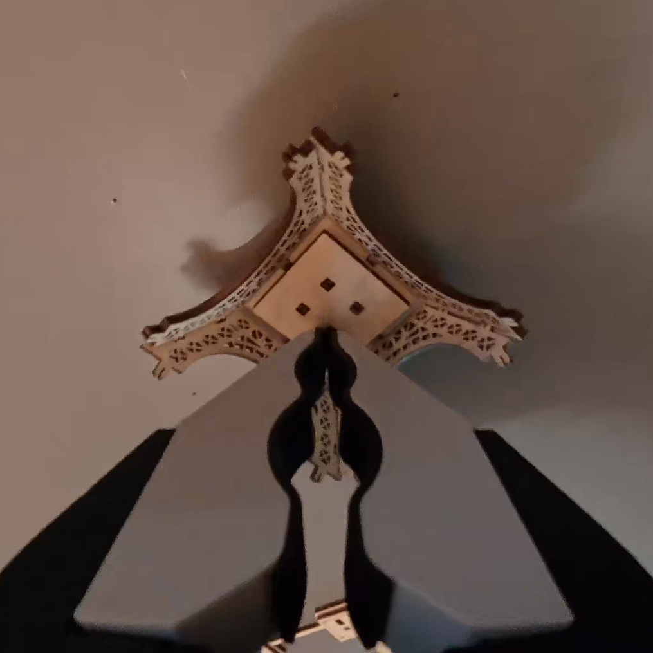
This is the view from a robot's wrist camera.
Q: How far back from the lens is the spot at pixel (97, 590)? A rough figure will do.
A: About 0.06 m.
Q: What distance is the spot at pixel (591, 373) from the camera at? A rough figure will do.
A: About 0.17 m.
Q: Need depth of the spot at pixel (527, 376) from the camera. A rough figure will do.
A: About 0.17 m.
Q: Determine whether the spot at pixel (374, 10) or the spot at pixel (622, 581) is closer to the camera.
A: The spot at pixel (622, 581).
